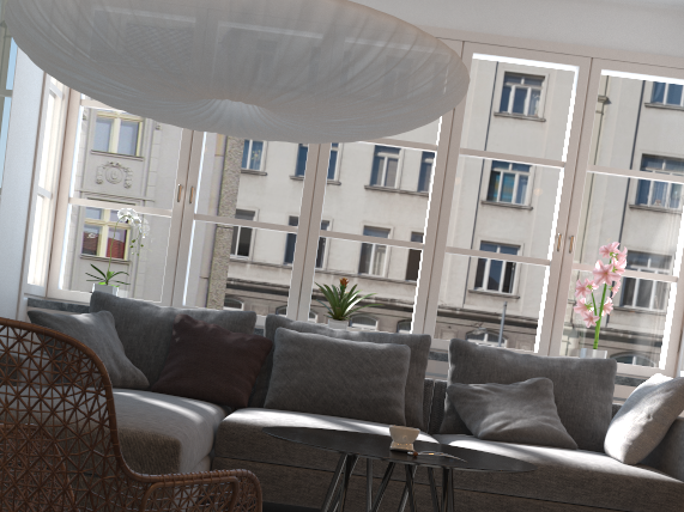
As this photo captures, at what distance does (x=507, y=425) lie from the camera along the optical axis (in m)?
4.69

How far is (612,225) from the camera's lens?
181 ft

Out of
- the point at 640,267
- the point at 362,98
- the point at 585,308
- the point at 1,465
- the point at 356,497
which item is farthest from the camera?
the point at 640,267

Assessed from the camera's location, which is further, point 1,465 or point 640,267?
point 640,267

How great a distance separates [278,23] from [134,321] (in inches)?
101

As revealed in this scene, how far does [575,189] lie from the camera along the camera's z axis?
5.86 m

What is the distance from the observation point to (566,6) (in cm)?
595

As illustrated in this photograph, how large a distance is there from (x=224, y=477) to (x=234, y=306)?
60525mm

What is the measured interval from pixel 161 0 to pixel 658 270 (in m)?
53.6

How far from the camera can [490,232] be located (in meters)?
59.2

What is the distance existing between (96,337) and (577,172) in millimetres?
2736

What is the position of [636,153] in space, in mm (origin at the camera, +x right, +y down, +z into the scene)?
(14750, -5006, 55220)

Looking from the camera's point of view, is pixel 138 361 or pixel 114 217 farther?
pixel 114 217

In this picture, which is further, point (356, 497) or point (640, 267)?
point (640, 267)

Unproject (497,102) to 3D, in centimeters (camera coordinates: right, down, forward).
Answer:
(844, -824, 6007)

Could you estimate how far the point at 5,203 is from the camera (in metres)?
4.93

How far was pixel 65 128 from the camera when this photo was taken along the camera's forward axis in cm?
586

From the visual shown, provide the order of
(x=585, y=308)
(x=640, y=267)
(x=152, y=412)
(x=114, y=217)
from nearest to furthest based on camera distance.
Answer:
1. (x=152, y=412)
2. (x=585, y=308)
3. (x=640, y=267)
4. (x=114, y=217)

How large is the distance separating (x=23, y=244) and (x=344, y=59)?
2832 millimetres

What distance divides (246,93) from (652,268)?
5325 centimetres

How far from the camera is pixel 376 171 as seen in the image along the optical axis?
61.4 meters

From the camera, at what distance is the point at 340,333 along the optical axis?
521cm

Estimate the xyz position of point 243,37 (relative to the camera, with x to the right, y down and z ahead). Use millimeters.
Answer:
(-261, -569, 2898)
